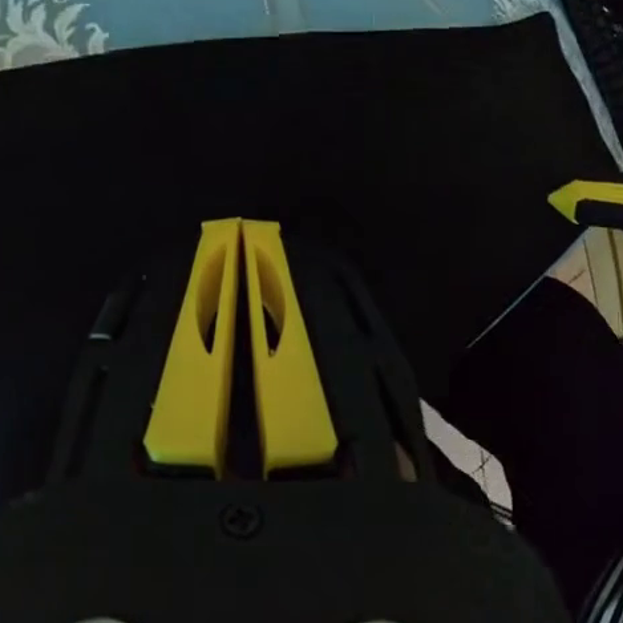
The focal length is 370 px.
Relative to the camera, pixel x=89, y=153 sits at a depth of 18.8 centimeters.
The scene depth at pixel x=369, y=8 is 32.4 centimeters.
Relative to the camera, pixel x=11, y=165 sits at a depth of 16.8 centimeters.
Pixel x=4, y=186 has a depth from the camera of 16.7 centimeters.
The scene depth at pixel x=436, y=28 is 34.4 centimeters.
